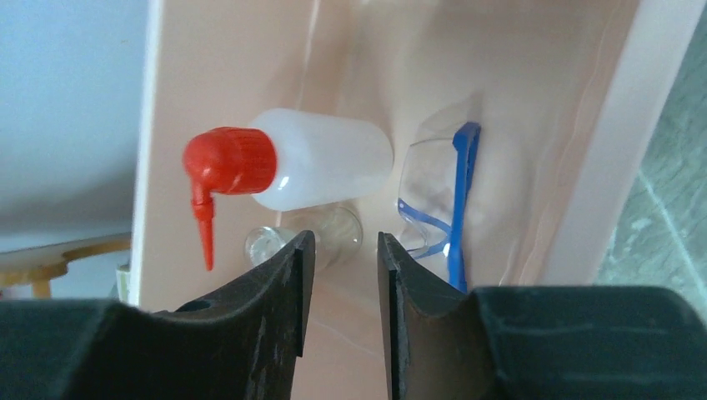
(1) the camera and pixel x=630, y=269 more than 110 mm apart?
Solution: yes
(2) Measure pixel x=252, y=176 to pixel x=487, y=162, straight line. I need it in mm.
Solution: Best guess: 151 mm.
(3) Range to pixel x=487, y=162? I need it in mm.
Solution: Pixel x=487, y=162 sits about 238 mm away.
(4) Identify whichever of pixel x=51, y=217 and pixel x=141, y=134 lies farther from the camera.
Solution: My answer is pixel x=51, y=217.
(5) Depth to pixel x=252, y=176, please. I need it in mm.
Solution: Looks like 172 mm.
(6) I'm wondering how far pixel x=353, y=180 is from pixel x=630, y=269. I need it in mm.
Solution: Around 170 mm, point to point.
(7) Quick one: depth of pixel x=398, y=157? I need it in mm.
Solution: Roughly 271 mm from the viewpoint.
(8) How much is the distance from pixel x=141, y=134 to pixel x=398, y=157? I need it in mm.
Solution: That's roughly 166 mm.
